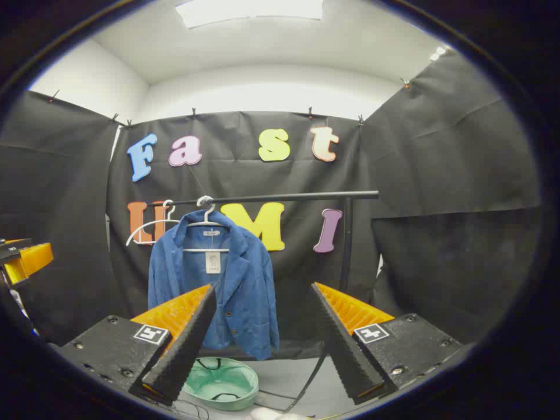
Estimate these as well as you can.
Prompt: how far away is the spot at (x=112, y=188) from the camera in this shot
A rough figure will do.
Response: Around 0.91 meters

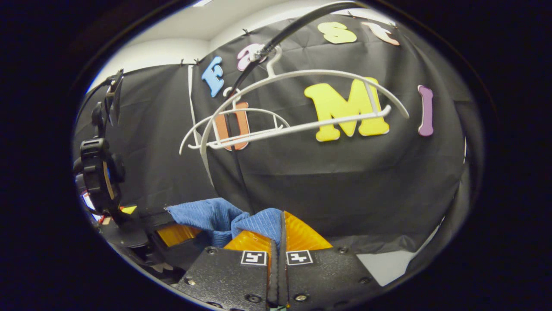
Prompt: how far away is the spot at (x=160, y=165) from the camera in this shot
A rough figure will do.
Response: Around 0.81 meters

